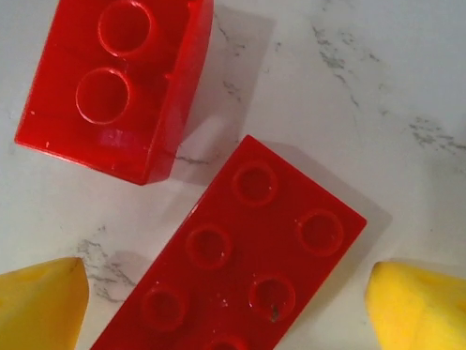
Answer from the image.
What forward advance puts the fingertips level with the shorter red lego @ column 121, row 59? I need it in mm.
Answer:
13 millimetres
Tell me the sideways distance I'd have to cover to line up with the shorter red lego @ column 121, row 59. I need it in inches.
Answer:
Left by 1.0 inches
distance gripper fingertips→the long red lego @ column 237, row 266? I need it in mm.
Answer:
20 millimetres
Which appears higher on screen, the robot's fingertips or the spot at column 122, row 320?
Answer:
The robot's fingertips
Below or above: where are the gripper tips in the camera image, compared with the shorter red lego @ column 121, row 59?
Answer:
Below
